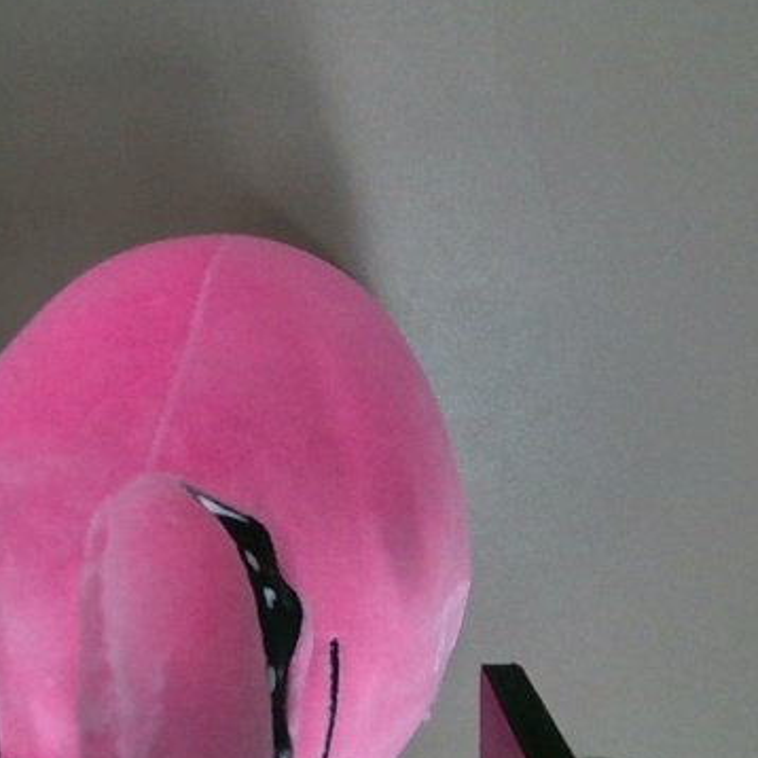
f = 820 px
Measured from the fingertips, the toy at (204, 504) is 3.7 cm away.
